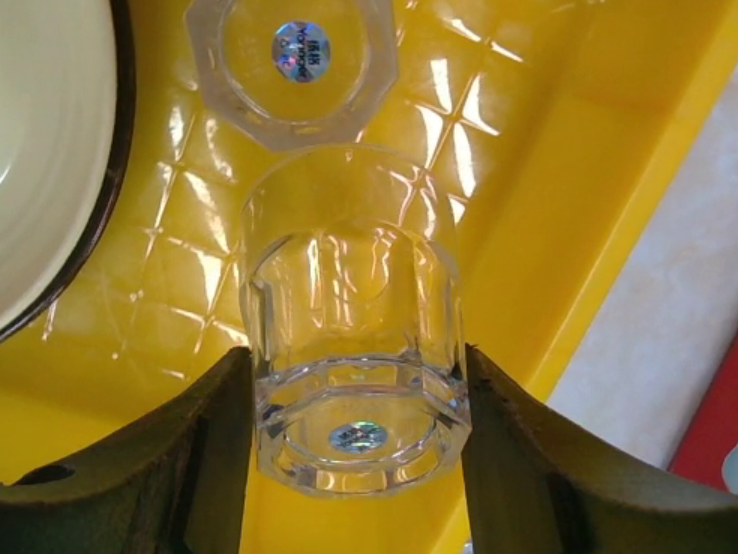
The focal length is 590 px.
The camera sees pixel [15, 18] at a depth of 16 centimeters.
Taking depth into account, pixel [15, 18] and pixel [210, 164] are 7 centimeters apart.
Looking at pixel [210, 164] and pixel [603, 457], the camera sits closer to pixel [603, 457].
